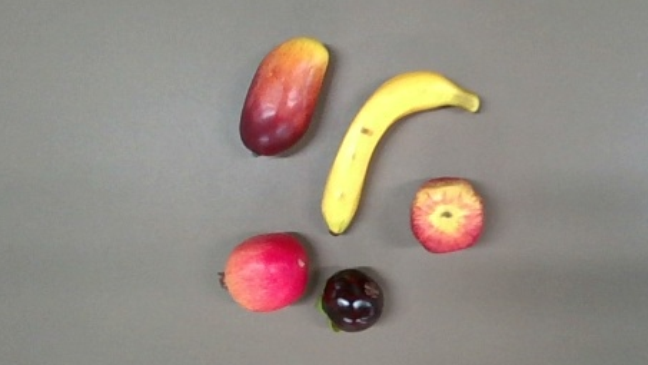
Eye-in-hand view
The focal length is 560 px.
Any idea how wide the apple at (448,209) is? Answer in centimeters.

6.5 cm

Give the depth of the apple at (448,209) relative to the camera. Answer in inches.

19.5 in

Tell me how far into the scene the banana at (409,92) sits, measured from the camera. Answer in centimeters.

52.1 cm

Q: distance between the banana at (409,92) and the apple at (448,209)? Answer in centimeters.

11.7 cm

